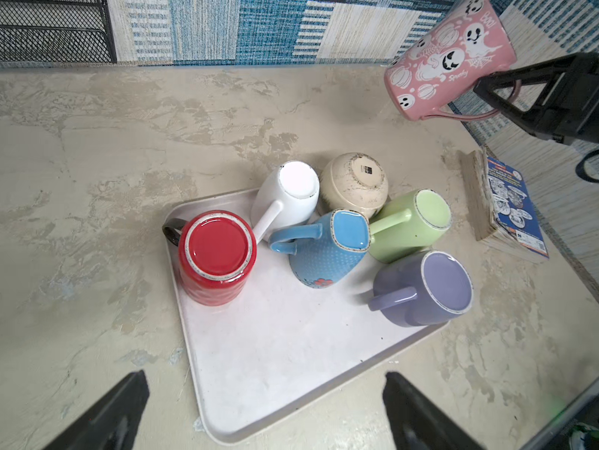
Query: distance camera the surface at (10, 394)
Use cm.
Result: 21.4 cm
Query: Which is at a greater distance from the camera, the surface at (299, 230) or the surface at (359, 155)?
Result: The surface at (359, 155)
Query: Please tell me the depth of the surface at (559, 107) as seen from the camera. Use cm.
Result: 28.3 cm
